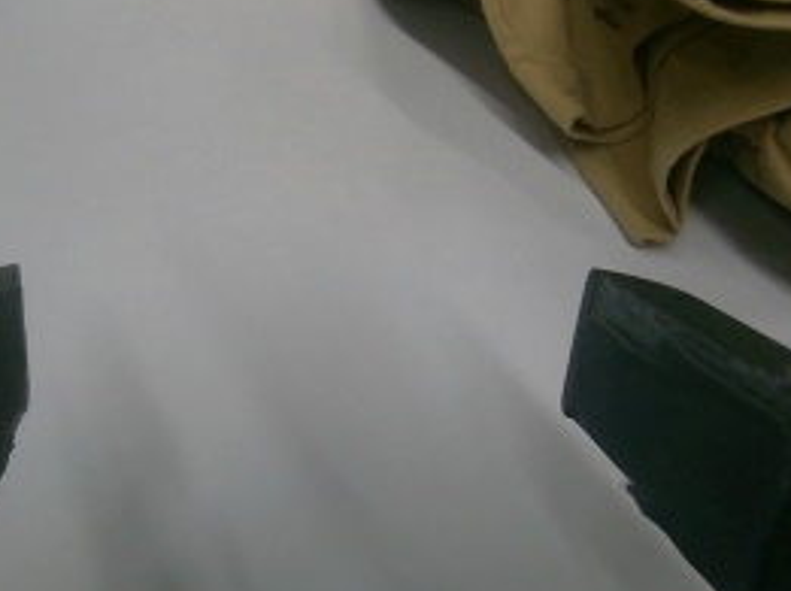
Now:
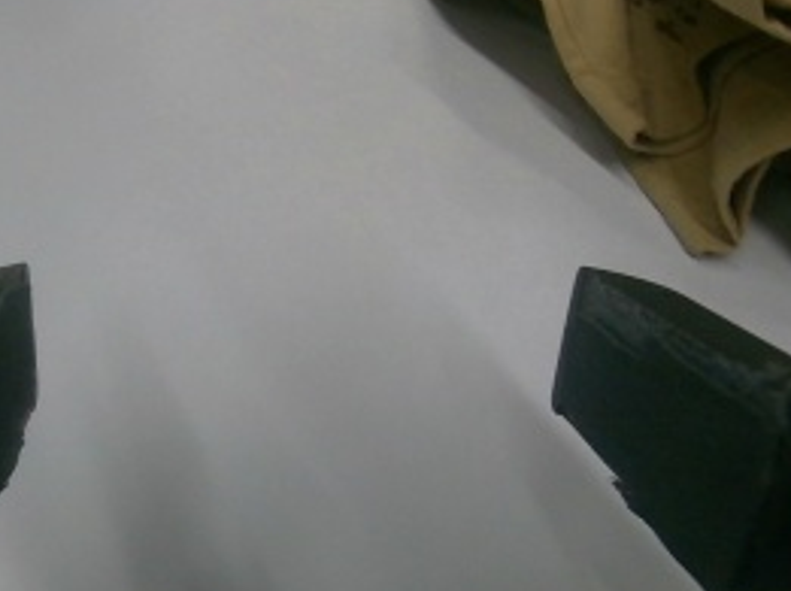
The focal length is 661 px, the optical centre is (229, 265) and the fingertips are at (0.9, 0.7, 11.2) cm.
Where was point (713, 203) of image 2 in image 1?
[653, 191]
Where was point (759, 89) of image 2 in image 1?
[692, 73]
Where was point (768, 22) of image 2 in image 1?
out of view
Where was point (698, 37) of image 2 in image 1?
[635, 24]
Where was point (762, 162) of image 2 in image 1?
[697, 146]
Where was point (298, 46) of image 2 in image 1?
[237, 40]
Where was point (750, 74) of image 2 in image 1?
[683, 58]
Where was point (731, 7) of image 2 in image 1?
out of view
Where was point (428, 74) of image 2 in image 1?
[369, 66]
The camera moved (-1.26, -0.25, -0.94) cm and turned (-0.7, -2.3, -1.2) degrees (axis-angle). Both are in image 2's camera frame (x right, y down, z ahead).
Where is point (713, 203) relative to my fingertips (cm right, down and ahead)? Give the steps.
Same point in image 1: (653, 191)
Lens distortion: small, but the parallax is too slight for a reliable depth
Depth by eye ≈ 18.4 cm
Right of the camera = (x - centre x) × depth / focal length = (713 - 229) × 18.4 / 661 = 13.5 cm
Down from the camera = (y - centre y) × depth / focal length = (203 - 265) × 18.4 / 661 = -1.7 cm
Offset = (right, down, depth) - fingertips = (13.5, -1.7, 18.4) - (0.9, 0.7, 11.2) = (12.6, -2.4, 7.2) cm
Is that point where the fingertips would close? no
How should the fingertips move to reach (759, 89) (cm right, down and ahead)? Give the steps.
Same point in image 1: (692, 73)
Lens distortion: small
With the camera's turn undone = (692, 73) rotated by (0.7, 2.3, 1.2) degrees = (739, 69)
Shift in x = 739 - 759 = -20 px
Pixels from centre = 739 - 229 = 510 px
Depth = (focal length × move right - pixels from centre × move ahead) / shift = (661 × (-1.26) - 510 × (-0.94)) / (-20) = (-832.86 - (-479.4)) / (-20) = -353.46 / (-20) = 17.7 cm
Right of the camera ≈ 14.4 cm
Down from the camera ≈ -4.8 cm
Offset = (right, down, depth) - fingertips = (14.4, -4.8, 17.7) - (0.9, 0.7, 11.2) = (13.5, -5.5, 6.5) cm
Is that point where the fingertips would close? no
